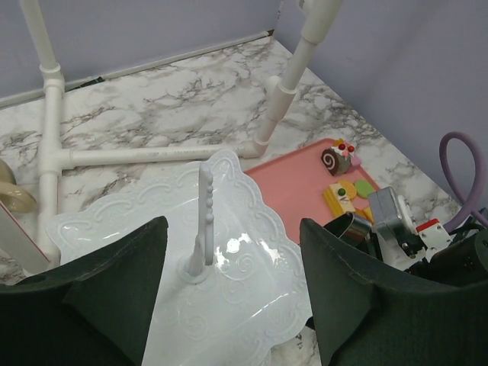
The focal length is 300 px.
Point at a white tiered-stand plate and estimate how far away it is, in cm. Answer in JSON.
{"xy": [249, 305], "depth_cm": 20.1}
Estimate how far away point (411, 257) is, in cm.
25.5
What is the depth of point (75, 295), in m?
0.07
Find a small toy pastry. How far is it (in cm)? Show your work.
Position in the image: (338, 201)
Edges: (328, 205), (347, 195)
Span in the image = √((347 − 328)² + (205 − 195)²) = 21 px
Real span ≈ 4.0 cm
Depth = focal length × real span / span in the image = 300 × 4.0 / 21 = 57.1 cm
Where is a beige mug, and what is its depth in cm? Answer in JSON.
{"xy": [17, 200], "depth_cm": 38.8}
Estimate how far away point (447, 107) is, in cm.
65.1
